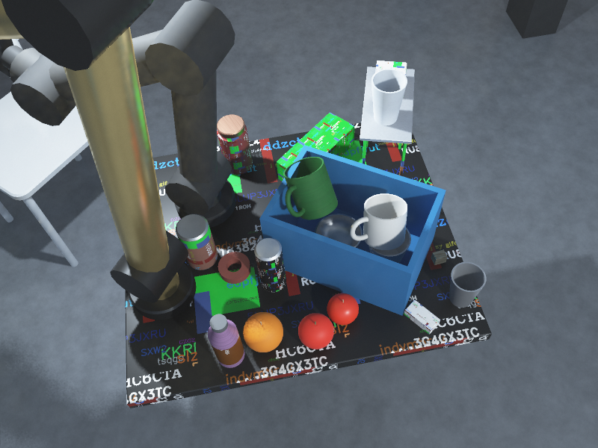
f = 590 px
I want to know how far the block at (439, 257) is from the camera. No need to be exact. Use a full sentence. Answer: In camera coordinates, the block at (439, 257) has a depth of 48in.
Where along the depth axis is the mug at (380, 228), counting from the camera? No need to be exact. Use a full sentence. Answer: The camera is separated from the mug at (380, 228) by 43in.
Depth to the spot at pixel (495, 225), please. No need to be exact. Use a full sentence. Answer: Relative to the camera, the spot at pixel (495, 225) sits at a depth of 88in.
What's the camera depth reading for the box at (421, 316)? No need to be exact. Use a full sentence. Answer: The depth of the box at (421, 316) is 45in.
